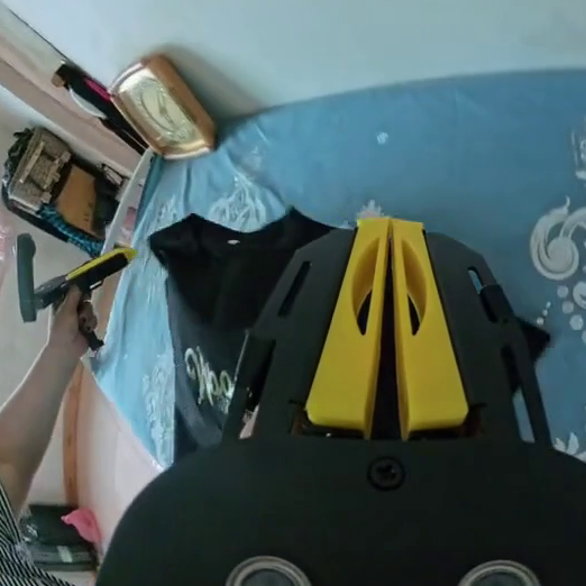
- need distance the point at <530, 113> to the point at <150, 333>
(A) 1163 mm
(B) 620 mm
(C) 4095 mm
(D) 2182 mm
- A
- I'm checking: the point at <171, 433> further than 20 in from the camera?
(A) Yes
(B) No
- A
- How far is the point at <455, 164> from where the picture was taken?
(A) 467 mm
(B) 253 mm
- A
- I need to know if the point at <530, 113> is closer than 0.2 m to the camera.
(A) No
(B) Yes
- A
